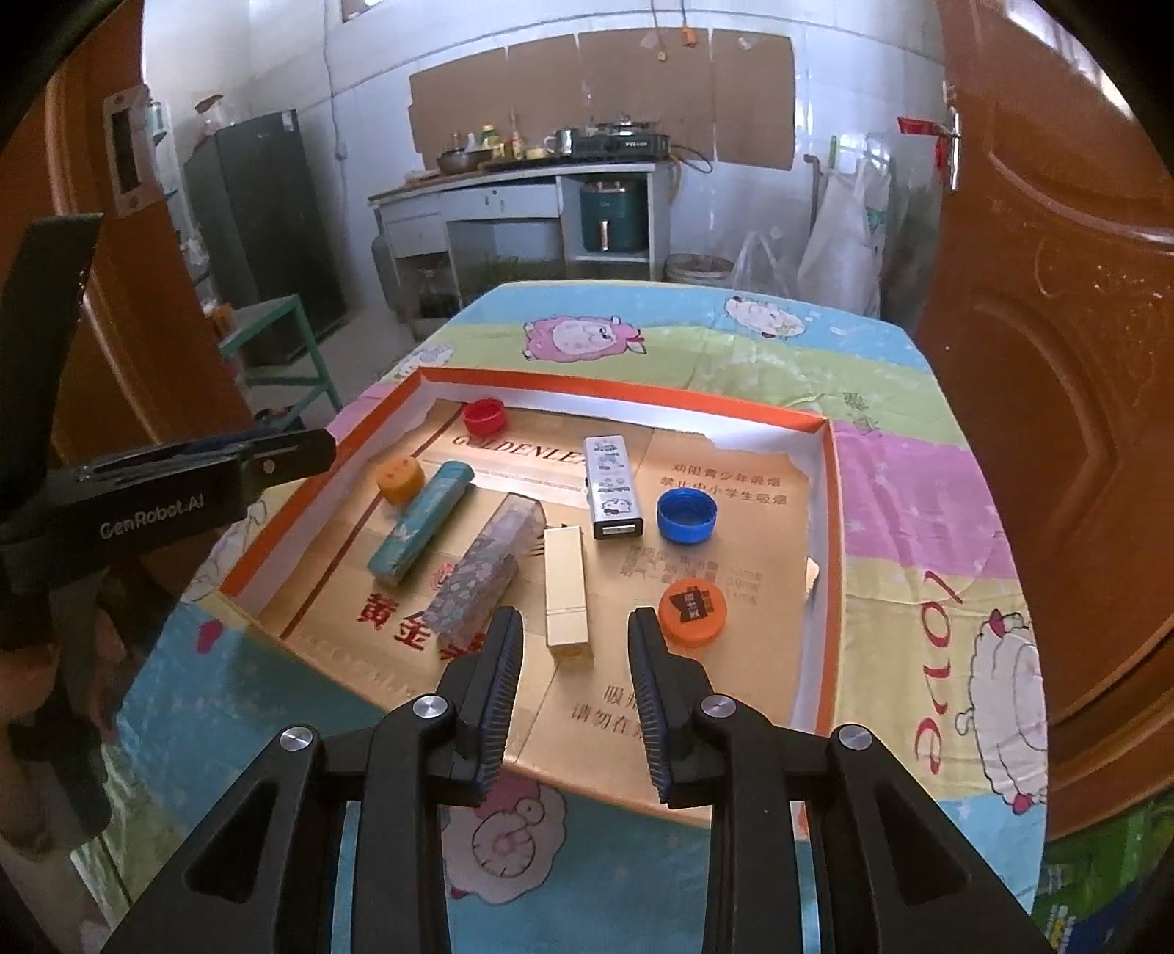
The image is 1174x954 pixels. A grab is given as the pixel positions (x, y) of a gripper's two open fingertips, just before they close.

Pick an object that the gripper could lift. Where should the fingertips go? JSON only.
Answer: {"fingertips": [[525, 598], [608, 591]]}

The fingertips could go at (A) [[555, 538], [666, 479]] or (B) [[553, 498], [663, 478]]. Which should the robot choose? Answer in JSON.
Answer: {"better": "B", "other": "blocked"}

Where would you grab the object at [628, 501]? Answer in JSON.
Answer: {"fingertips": [[569, 492], [650, 483]]}

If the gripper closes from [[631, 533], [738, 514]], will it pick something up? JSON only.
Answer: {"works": false, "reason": "blocked"}

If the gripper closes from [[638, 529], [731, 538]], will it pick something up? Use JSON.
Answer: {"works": false, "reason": "blocked"}

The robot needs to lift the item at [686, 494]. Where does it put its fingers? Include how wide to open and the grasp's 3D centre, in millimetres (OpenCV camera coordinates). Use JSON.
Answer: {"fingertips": [[674, 478], [698, 579]], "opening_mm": 70, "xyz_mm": [55, 11, 229]}

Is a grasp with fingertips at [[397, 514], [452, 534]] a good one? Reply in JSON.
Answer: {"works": true}

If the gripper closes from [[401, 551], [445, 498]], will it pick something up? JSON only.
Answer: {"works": false, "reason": "too_narrow"}

